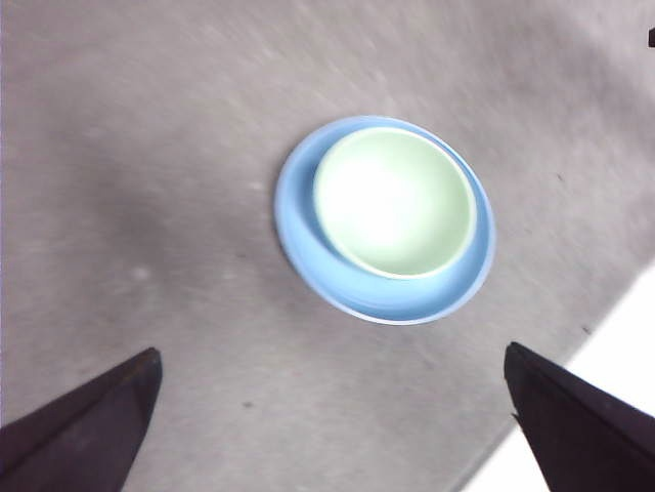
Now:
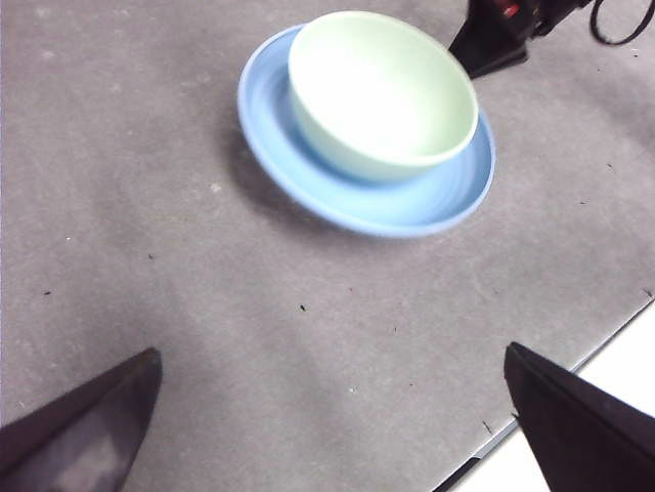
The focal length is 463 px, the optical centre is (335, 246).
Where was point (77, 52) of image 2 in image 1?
out of view
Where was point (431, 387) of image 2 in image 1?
[373, 471]
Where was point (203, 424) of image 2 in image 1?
out of view
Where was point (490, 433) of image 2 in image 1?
out of view
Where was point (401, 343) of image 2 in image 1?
[344, 429]
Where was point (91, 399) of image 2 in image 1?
on the gripper
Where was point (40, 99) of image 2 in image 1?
out of view
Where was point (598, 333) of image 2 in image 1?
hidden
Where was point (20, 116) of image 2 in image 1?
out of view
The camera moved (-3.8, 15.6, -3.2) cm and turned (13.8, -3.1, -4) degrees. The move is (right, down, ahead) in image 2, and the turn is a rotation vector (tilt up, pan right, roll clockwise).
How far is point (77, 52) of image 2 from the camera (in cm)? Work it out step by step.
Match in image 1: out of view, so can't triangulate
Depth ~ 46.9 cm
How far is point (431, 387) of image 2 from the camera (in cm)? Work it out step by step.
Match in image 1: (373, 471)
Lens distortion: small
Without the rotation = (373, 471) rotated by (-13.8, 3.1, 4) degrees = (384, 636)
Parallax in y = 636 - 387 = 249 px
Pixels from centre = 636 - 246 = 390 px
Depth = (focal length * move down - pixels from centre * move ahead) / parallax = (463 * 15.6 - 390 * (-3.2)) / 249 = (7222.8 - (-1248)) / 249 = 8470.8 / 249 = 34.0 cm
